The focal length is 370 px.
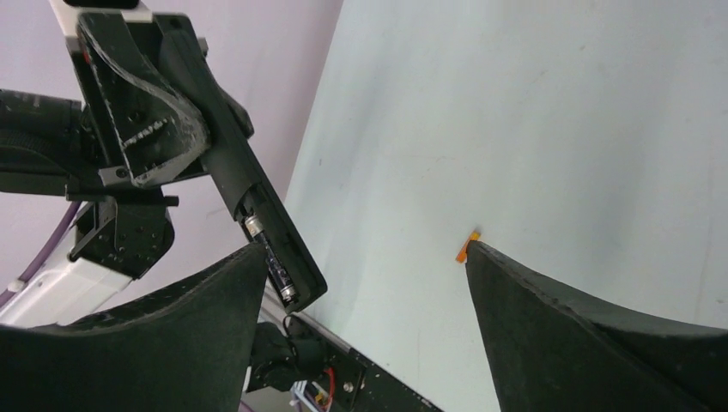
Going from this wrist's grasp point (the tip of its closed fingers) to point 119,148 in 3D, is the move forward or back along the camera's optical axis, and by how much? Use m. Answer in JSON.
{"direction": "forward", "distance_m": 0.071}

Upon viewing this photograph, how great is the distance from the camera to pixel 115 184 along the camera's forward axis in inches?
8.45

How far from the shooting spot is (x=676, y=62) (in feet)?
1.15

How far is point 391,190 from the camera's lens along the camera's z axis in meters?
0.58

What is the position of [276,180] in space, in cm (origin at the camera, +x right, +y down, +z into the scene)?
(-20.8, -6.2, 84.4)

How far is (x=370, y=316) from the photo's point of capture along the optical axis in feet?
1.83

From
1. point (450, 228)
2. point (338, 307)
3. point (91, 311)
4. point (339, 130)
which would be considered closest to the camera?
point (91, 311)

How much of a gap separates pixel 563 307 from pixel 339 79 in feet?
2.40

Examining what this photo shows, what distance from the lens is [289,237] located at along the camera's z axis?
15.8cm

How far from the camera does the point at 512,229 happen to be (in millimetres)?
431

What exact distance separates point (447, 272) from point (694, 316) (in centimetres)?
24.3

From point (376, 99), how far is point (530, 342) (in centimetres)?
60.6

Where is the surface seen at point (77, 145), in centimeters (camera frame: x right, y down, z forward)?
(-21.3, -4.6, 26.9)

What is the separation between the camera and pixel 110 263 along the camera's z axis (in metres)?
0.31

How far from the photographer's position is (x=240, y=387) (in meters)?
0.12

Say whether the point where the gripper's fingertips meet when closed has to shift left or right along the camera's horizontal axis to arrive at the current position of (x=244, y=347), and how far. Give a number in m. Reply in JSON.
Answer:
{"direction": "left", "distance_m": 0.040}

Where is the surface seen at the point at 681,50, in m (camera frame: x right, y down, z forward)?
(0.302, -0.151, 0.351)

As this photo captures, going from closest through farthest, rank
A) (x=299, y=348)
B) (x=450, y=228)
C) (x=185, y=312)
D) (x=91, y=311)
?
1. (x=185, y=312)
2. (x=91, y=311)
3. (x=450, y=228)
4. (x=299, y=348)

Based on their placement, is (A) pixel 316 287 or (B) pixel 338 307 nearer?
(A) pixel 316 287

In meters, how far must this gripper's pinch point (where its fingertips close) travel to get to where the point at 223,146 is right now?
0.08

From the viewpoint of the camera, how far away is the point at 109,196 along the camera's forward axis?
292mm

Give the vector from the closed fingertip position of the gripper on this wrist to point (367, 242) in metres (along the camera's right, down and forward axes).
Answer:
(0.001, 0.039, 0.445)

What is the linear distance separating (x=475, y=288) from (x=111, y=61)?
213 millimetres

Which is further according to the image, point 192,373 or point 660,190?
point 660,190

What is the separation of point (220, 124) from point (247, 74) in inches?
25.81

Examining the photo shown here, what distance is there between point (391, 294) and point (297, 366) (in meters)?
0.17

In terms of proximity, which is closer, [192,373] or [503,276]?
[192,373]
